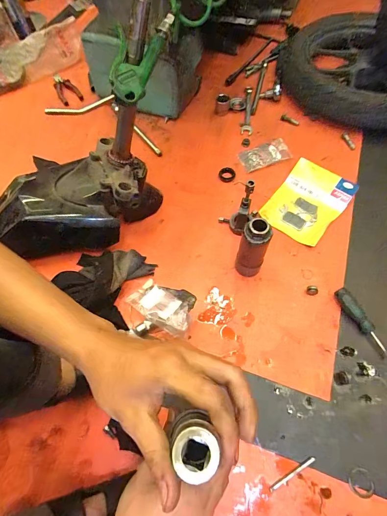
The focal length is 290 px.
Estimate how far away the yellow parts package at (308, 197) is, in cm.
65.4
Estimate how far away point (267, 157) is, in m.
0.727
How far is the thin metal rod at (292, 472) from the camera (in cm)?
42.9
